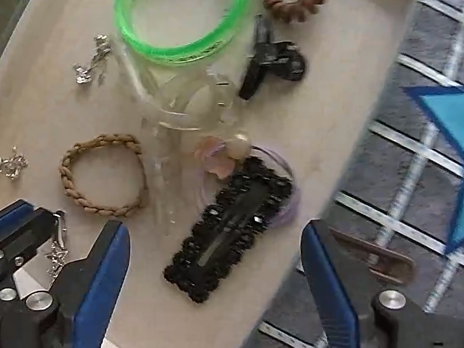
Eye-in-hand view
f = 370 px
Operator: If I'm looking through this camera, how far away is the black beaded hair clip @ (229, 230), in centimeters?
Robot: 17.6 centimeters
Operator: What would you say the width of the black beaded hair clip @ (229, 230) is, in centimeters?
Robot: 3.0 centimeters
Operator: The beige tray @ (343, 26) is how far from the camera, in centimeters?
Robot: 18.0 centimeters
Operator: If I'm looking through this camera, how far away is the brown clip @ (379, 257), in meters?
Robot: 0.165 meters
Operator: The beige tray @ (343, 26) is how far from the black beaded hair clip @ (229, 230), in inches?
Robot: 4.7 inches
